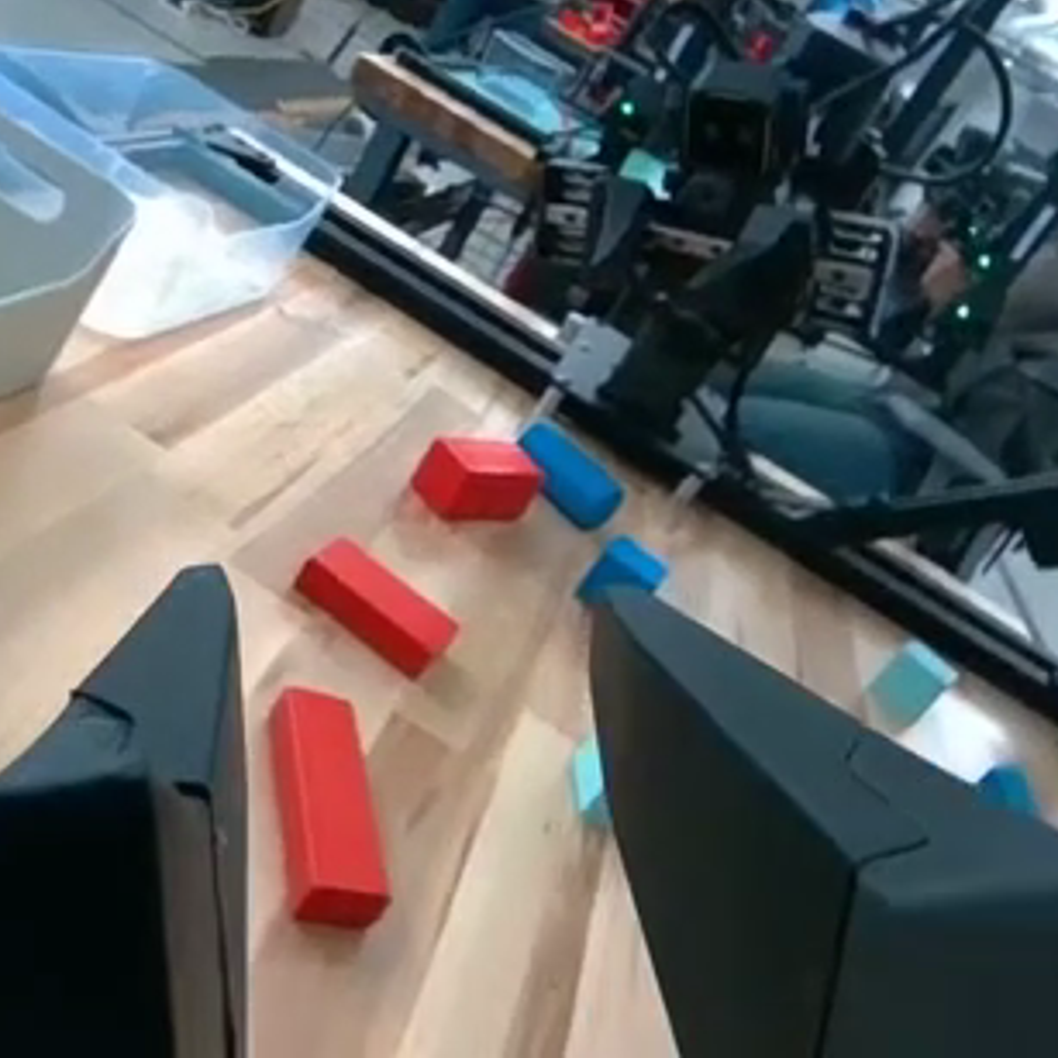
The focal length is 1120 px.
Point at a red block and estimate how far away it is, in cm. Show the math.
Position in the image: (329, 821)
Endpoints: (282, 814), (371, 803)
Apparent size = √((371 − 282)² + (814 − 803)²) = 90 px
True size ≈ 2.6 cm
Distance = focal length × true size ÷ apparent size = 1120 × 2.6 ÷ 90 = 32.4 cm
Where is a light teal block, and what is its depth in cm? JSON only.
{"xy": [918, 677], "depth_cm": 61.1}
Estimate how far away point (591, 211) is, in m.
0.616
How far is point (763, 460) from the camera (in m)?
0.792
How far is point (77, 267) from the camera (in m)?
0.457
